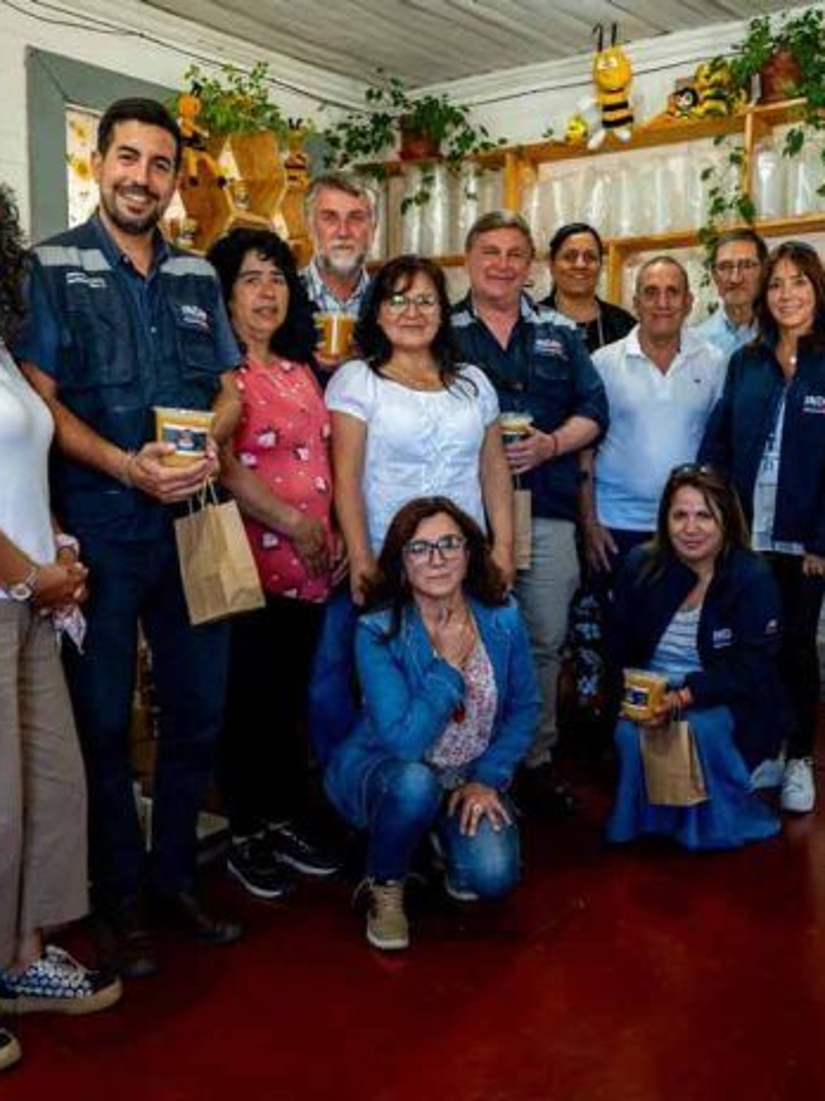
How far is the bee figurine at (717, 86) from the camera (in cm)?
484.0
